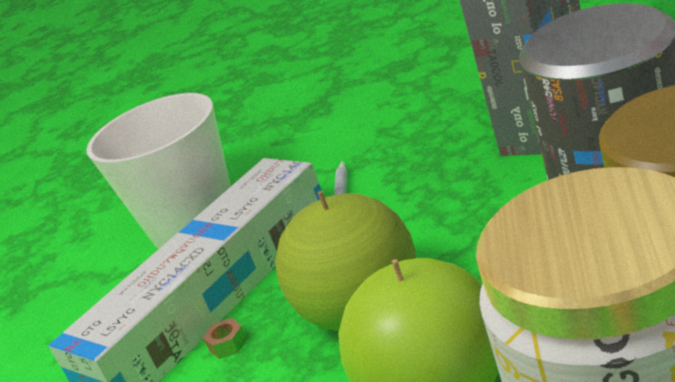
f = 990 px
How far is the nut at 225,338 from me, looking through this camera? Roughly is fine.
21 inches
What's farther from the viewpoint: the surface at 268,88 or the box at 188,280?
the surface at 268,88
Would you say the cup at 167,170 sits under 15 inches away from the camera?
no
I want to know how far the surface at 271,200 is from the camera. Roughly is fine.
23 inches
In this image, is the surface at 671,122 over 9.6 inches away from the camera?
yes
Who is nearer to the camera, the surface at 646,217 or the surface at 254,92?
the surface at 646,217
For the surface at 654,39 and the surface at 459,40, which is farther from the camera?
the surface at 459,40
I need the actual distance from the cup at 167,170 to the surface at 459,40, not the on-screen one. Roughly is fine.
12 inches
